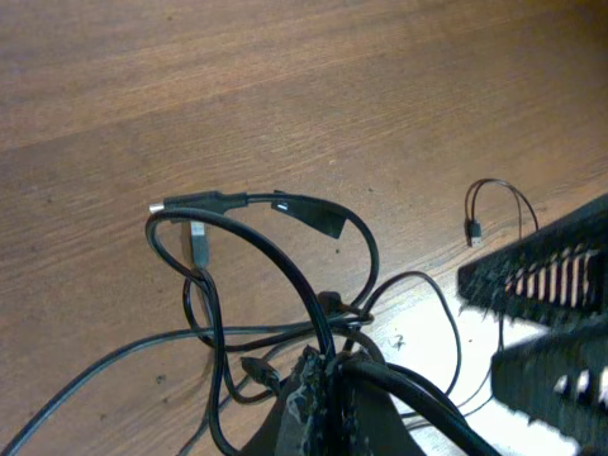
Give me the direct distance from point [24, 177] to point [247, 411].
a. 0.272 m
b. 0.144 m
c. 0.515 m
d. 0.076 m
a
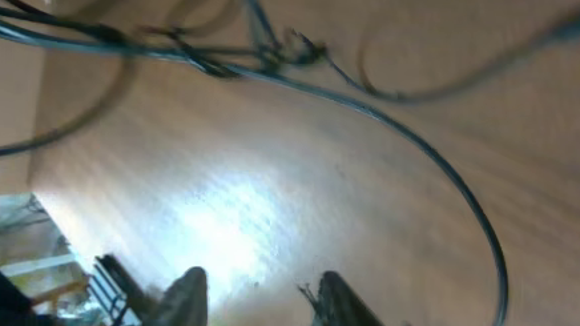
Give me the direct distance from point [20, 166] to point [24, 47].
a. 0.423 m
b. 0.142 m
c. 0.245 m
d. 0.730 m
c
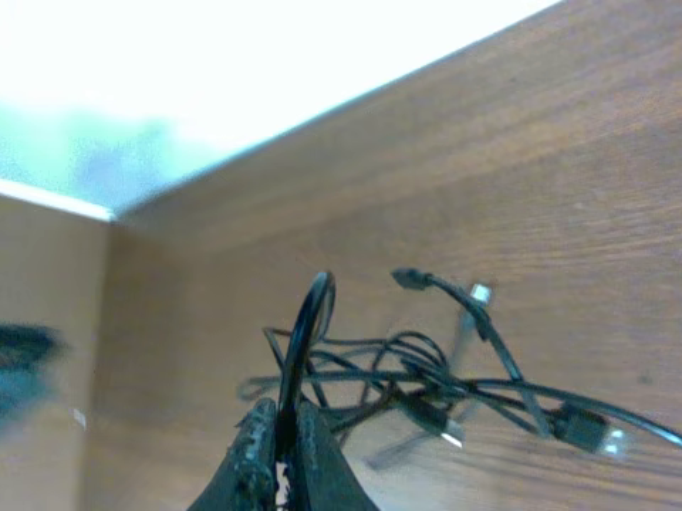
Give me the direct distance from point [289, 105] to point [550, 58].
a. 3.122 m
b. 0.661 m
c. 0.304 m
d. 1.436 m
c
